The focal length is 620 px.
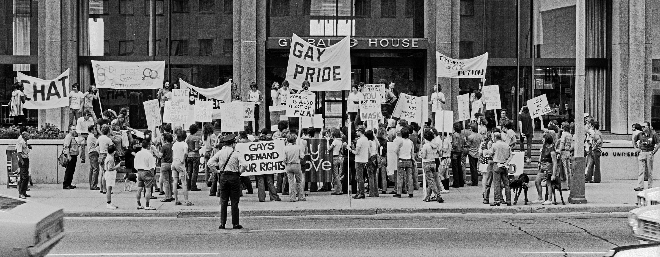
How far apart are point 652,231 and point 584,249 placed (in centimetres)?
203

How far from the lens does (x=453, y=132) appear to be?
18891 millimetres

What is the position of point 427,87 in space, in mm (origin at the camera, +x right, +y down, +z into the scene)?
(3653, -1525, 23297)

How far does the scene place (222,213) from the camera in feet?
38.7

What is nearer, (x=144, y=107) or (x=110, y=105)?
(x=144, y=107)

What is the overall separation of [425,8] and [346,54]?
305 inches

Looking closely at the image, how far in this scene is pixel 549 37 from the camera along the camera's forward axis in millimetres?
24078

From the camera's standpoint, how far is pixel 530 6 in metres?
24.0

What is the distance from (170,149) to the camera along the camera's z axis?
581 inches

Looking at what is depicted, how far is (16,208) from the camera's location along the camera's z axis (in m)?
7.71

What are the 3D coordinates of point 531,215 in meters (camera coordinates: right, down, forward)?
(4.49, 1.93, 13.83)

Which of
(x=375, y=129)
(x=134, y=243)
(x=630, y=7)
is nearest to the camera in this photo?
(x=134, y=243)

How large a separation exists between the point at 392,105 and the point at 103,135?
11217mm

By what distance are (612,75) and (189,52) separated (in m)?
16.3

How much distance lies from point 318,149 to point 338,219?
3.51 m

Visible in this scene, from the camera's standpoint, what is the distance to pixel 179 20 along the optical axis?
24.0 meters

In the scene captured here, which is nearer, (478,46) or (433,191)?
(433,191)

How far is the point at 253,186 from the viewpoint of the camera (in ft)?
60.2

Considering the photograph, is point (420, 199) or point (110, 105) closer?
point (420, 199)

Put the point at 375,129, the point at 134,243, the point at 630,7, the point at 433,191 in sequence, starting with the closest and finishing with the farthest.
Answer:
the point at 134,243 → the point at 433,191 → the point at 375,129 → the point at 630,7

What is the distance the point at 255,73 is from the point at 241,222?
11.0 metres

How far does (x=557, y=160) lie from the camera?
1590 centimetres

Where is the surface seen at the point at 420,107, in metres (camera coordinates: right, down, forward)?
(2.66, -0.62, 18.20)
